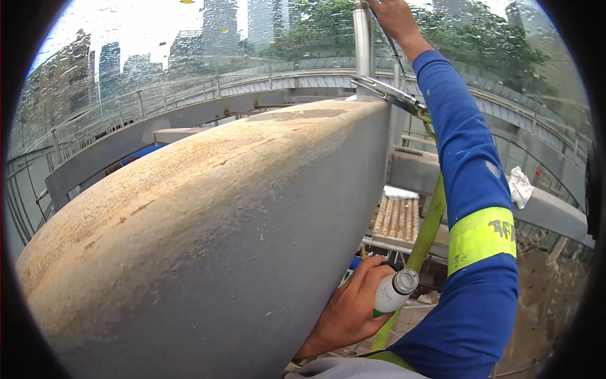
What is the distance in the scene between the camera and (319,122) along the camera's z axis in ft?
0.388

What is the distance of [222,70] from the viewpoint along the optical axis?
1.711m

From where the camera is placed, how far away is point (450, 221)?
0.167 m

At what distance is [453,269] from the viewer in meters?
0.144

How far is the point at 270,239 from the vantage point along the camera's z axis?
90 millimetres

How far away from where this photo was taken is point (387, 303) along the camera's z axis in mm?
186

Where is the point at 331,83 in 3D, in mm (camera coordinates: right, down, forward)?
(421, -1618, 2634)

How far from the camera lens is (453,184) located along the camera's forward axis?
168 mm

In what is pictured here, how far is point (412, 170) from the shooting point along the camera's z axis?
0.477 metres

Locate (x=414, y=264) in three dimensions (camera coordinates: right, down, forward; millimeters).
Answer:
(287, 193, 420)

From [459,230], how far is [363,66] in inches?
15.07

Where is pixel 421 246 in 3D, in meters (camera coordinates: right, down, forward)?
(0.292, 0.140, 0.406)

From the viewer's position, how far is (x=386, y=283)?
0.651 ft
